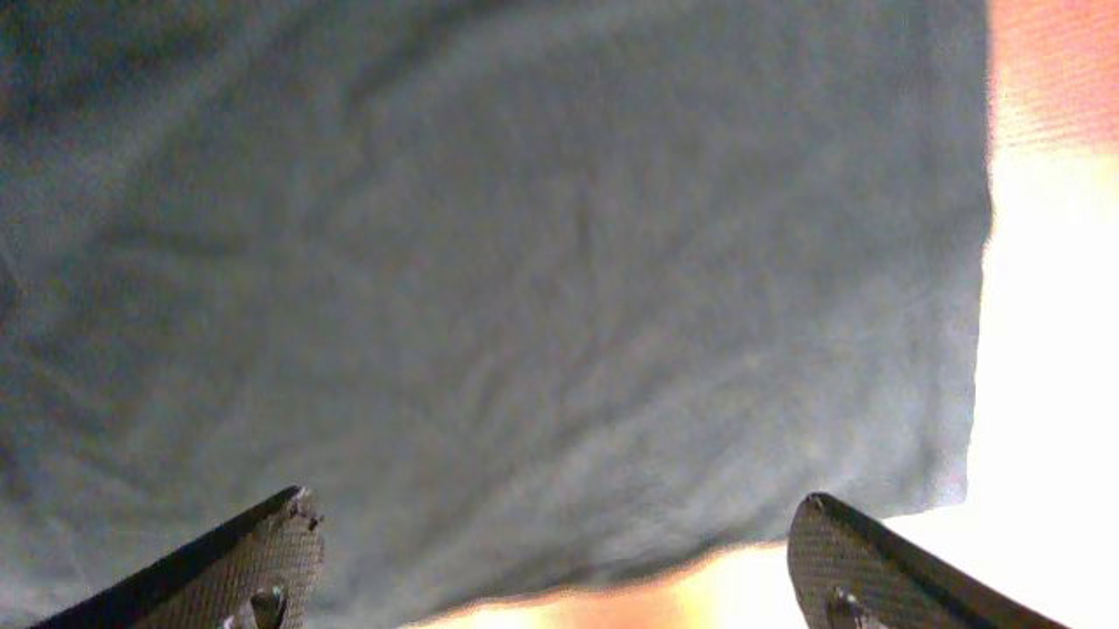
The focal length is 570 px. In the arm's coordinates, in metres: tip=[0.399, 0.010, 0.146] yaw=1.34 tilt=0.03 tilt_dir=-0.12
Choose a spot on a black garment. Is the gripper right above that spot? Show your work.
Black garment: at (502, 268)
Where the gripper would land: (555, 231)
Offset right in the image ≈ -0.022 m
Offset up in the image ≈ -0.016 m
Image right, in the arm's axes = (cos(yaw), sin(yaw)) = (cos(1.34), sin(1.34)) = (0.229, 0.973)
Image up, in the arm's axes = (-sin(yaw), cos(yaw)) = (-0.973, 0.229)
Move = offset right * image right + offset up * image up = -0.022 * (0.229, 0.973) + (-0.016) * (-0.973, 0.229) = (0.011, -0.025) m
New position = tip + move = (0.399, 0.010) + (0.011, -0.025) = (0.410, -0.015) m
Distance to move = sqrt(0.011^2 + (-0.025)^2) = 0.027 m
Lined up (within 0.02 m)? 0.027 >= 0.02, so no
